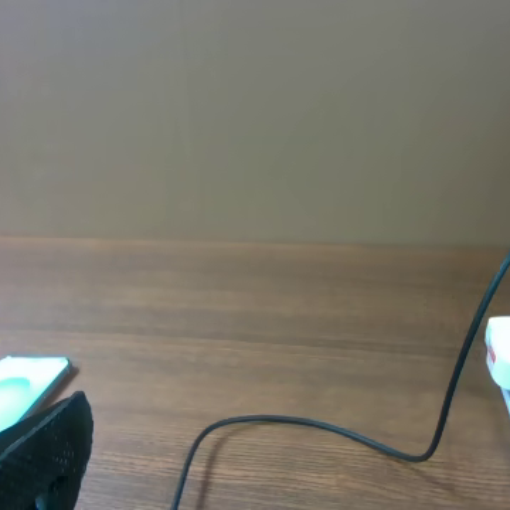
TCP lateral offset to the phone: Left 246 mm
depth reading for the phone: 376 mm
